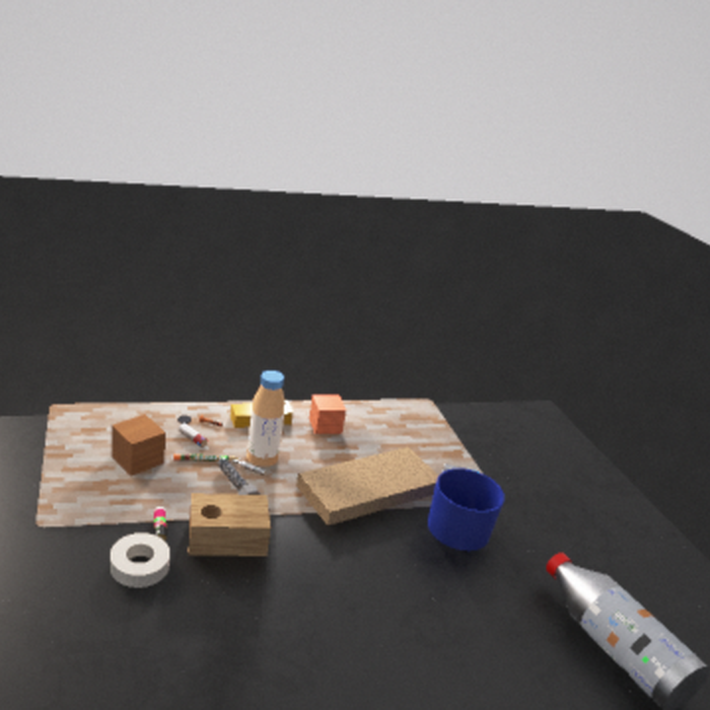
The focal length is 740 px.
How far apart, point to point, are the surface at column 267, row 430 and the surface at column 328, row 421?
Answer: about 14.2cm
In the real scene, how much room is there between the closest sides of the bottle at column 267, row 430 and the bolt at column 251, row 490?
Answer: about 3.7cm
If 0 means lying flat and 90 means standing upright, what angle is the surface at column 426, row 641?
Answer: about 0 deg
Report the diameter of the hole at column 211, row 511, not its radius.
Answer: about 2.6cm
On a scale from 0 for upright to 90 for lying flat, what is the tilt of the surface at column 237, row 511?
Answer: about 90 deg
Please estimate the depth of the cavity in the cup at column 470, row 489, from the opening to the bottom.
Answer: about 6.4cm
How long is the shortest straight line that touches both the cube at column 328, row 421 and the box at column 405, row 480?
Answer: about 8.9cm
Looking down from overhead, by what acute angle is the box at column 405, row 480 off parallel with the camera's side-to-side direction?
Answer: about 33 deg
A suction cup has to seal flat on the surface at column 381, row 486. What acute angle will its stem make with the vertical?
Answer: about 2 deg
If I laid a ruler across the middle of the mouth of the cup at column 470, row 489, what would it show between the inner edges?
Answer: about 8.3cm
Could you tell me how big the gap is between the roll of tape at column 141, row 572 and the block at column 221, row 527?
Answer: about 2.5cm
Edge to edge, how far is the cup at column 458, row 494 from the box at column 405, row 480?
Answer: about 2.5cm
